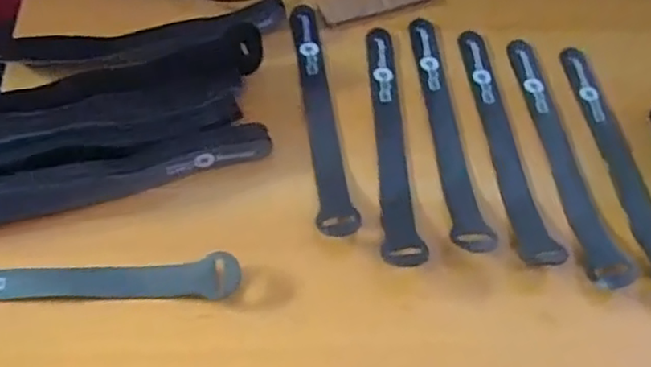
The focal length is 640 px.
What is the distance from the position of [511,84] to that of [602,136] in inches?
2.86

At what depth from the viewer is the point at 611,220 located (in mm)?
412

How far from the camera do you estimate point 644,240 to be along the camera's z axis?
15.85 inches

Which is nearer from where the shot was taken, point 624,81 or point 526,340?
point 526,340

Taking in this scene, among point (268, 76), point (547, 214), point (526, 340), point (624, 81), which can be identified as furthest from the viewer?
point (624, 81)

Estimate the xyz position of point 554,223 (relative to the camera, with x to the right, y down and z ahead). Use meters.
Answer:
(0.144, 0.025, 0.408)

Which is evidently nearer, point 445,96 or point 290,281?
point 290,281

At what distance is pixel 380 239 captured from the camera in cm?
38.9

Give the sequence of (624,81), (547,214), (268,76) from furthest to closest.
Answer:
(624,81) > (268,76) > (547,214)

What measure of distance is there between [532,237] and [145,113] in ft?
0.849

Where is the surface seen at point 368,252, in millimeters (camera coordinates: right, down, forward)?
(26, 41, 384)

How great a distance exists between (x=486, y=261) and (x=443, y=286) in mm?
33

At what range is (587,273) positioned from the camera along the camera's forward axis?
385 mm

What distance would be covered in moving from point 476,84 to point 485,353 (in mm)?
203

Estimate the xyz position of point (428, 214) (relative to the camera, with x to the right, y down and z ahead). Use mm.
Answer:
(65, 20, 407)

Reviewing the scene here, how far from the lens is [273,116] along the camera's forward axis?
44.6 centimetres

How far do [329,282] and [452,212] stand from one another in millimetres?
93

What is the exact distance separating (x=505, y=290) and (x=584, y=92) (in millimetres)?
183

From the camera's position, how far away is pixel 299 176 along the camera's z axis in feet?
1.369

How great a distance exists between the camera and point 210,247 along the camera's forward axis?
0.386 metres

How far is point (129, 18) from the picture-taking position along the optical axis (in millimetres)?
498

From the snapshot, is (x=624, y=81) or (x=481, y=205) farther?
(x=624, y=81)

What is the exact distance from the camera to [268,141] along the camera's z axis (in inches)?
16.64
